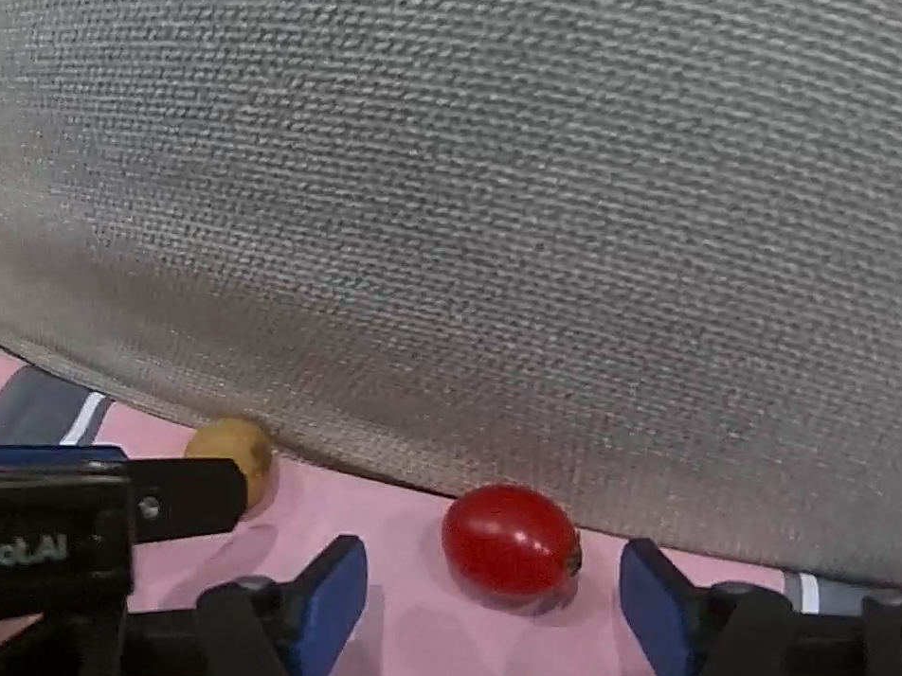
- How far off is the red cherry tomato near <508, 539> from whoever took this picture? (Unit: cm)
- 16.0 centimetres
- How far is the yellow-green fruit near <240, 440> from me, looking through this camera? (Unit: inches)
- 7.2 inches
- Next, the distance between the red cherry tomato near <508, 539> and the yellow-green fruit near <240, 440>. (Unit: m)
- 0.080 metres
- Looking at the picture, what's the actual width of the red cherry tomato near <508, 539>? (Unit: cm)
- 3.2 centimetres
